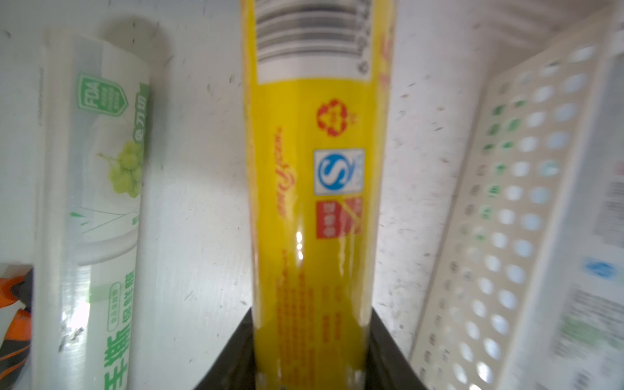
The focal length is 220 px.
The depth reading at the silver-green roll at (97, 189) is 12.5 cm.
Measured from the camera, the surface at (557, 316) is 13.3 cm away.
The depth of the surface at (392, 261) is 19.2 cm.
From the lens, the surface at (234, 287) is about 17.4 cm away.
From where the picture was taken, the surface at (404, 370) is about 6.1 cm away.
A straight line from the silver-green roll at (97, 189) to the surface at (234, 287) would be 10.7 cm long.
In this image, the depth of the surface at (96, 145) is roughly 12.2 cm.
